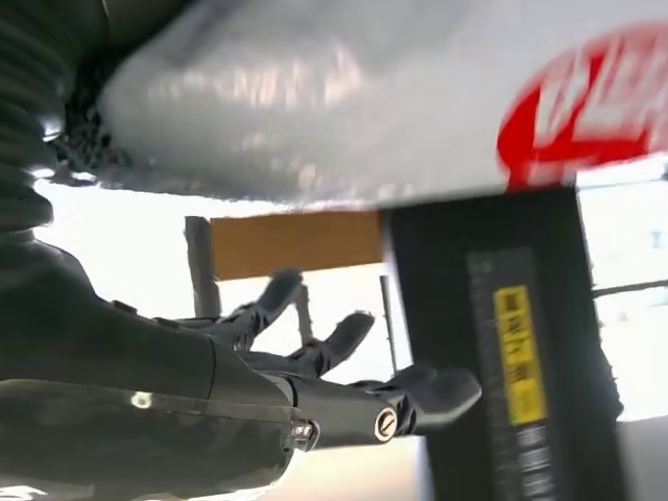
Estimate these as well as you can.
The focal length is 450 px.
**How far away from the viewer does the surface at (559, 260) sit?**
33.4 centimeters

**How far away from the viewer does the surface at (500, 307) sit?**
32.8 centimeters

**How far away from the viewer does the surface at (595, 448) sit?**
31.7 centimeters

